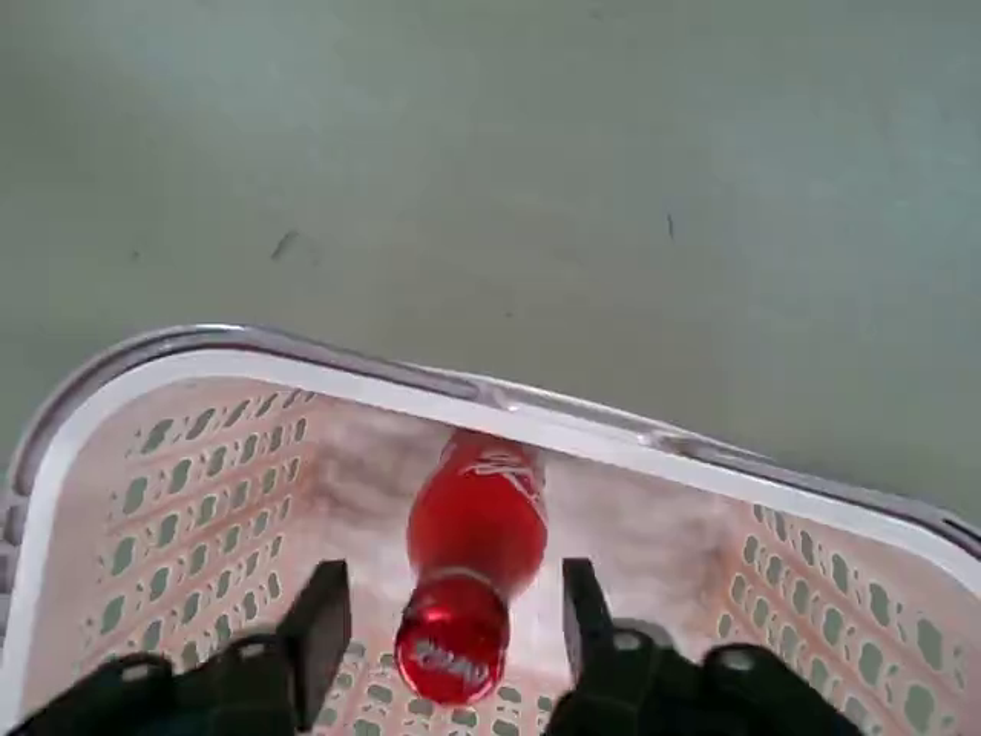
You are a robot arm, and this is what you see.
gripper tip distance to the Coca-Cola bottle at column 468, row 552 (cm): 2
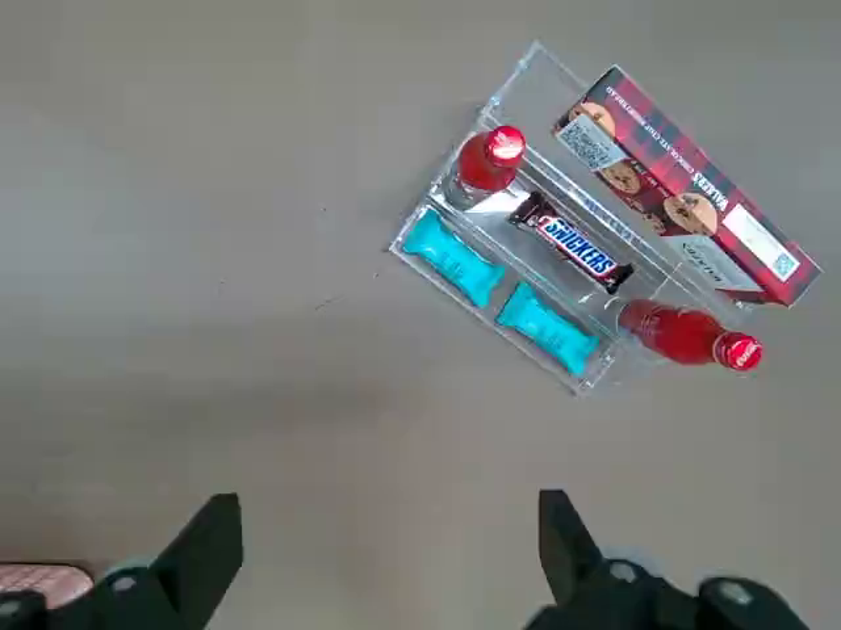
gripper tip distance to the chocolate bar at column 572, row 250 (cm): 43
